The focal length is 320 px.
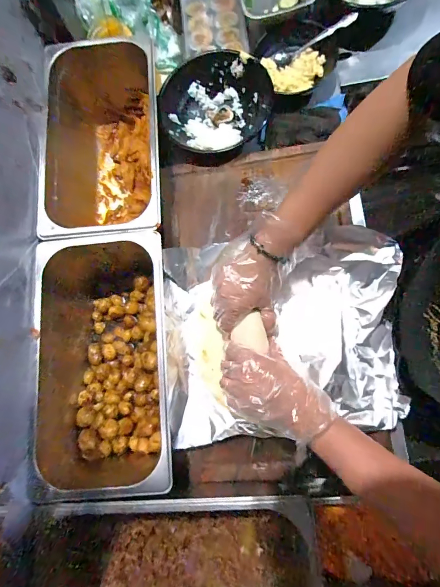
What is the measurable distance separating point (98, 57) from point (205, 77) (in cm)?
18.4

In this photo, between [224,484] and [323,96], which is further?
[323,96]

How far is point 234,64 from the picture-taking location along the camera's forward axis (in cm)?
56.3

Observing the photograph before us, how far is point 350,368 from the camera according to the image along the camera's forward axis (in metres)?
0.46

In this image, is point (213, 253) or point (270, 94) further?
point (270, 94)

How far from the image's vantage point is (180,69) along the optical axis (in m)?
0.58

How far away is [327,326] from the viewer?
0.48 m

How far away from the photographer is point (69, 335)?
50.4 centimetres

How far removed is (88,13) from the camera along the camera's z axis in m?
0.53

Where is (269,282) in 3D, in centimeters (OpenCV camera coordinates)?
(6.5, -1.4, 42.1)

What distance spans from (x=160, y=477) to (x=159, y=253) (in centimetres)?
27.3

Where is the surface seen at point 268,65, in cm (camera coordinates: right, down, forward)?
(8.9, -41.8, 59.4)

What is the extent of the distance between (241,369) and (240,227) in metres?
0.23

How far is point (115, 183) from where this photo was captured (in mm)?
613

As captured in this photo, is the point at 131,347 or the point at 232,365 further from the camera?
the point at 131,347

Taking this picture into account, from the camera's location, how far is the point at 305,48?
0.58 meters

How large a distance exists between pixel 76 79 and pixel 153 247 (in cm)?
34.7

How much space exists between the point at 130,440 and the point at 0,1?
0.64m

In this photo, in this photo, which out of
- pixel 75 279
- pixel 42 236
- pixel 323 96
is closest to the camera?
pixel 42 236

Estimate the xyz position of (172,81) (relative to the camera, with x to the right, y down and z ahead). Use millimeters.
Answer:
(-85, -379, 578)

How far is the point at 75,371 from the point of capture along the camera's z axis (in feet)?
1.59

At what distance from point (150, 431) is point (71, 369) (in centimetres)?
15.2

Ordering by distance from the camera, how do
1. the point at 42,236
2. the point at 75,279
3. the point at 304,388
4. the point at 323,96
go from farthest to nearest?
the point at 323,96 → the point at 75,279 → the point at 42,236 → the point at 304,388
